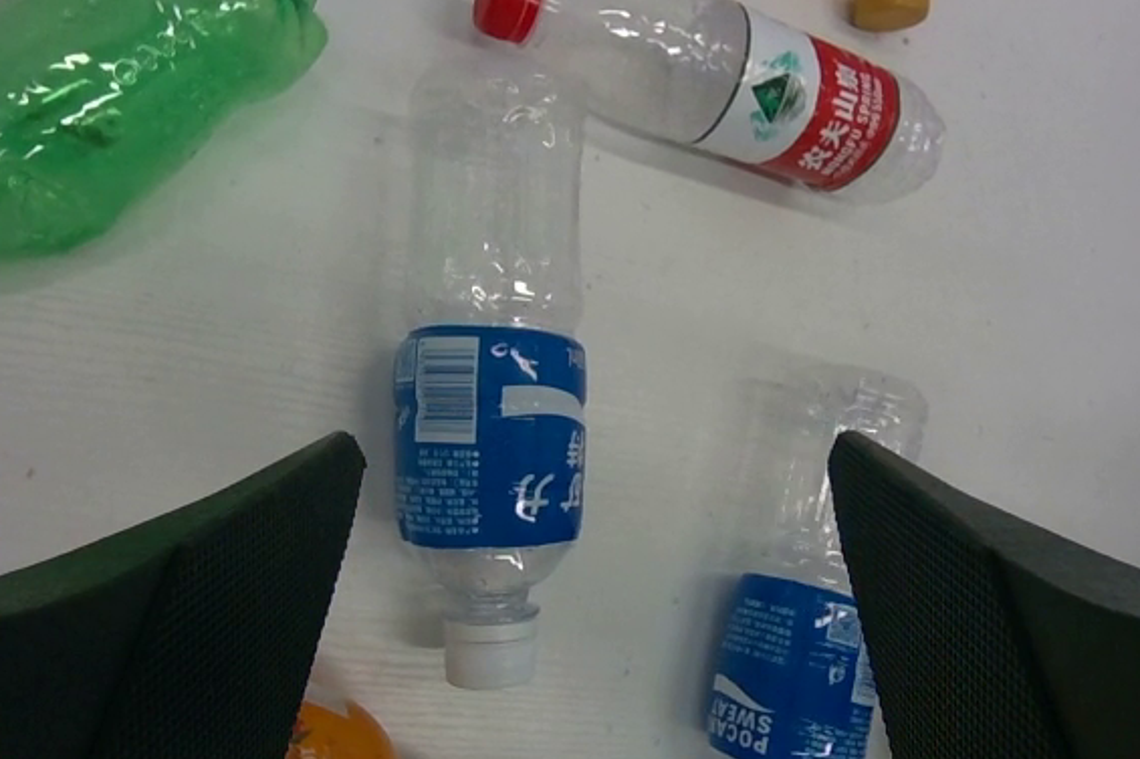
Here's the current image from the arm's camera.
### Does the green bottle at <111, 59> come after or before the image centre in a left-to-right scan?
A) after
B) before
B) before

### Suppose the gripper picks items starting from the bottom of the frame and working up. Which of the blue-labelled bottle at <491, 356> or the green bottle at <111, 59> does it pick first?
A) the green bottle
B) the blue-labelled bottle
B) the blue-labelled bottle

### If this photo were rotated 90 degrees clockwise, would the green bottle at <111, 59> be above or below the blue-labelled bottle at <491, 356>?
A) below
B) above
B) above

